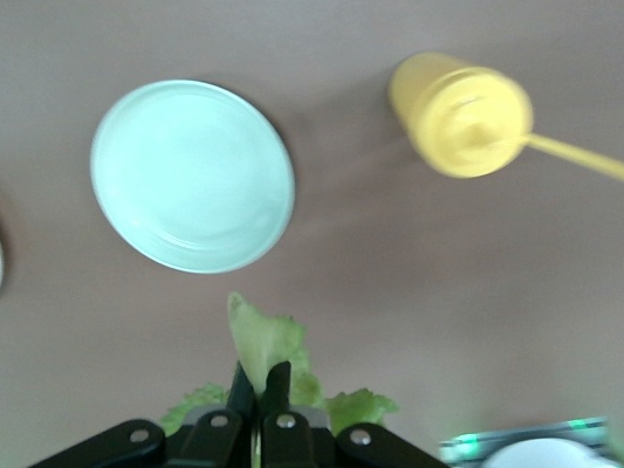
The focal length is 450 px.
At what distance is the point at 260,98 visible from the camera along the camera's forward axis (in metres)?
0.426

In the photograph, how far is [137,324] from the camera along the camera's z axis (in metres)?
0.552

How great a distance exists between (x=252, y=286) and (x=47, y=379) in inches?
13.08

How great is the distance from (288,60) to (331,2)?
0.061 metres

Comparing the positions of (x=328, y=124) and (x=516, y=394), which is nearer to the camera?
(x=328, y=124)

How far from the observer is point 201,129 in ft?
1.424

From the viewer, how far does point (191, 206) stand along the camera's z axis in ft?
1.545

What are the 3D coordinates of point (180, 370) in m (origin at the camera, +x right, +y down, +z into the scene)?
(-0.169, 0.175, 0.580)

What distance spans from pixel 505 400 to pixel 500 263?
19.9 cm

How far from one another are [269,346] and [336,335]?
1.339ft

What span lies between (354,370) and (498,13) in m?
0.414

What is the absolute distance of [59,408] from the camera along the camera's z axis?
24.58 inches

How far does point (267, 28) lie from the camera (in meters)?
0.399

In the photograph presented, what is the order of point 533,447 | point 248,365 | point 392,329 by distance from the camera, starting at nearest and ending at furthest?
point 248,365
point 392,329
point 533,447

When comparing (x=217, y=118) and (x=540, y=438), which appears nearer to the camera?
(x=217, y=118)

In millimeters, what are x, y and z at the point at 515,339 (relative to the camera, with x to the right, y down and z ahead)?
(235, 122, 532)

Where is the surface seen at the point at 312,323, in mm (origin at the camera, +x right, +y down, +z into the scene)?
(0, 105, 537)

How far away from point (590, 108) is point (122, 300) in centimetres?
53.3

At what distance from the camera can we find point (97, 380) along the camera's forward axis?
23.49 inches

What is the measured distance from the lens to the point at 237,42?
0.405 meters

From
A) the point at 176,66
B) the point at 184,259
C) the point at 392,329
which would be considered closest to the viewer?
the point at 176,66

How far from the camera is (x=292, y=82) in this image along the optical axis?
41.8cm

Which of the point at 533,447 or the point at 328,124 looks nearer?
the point at 328,124
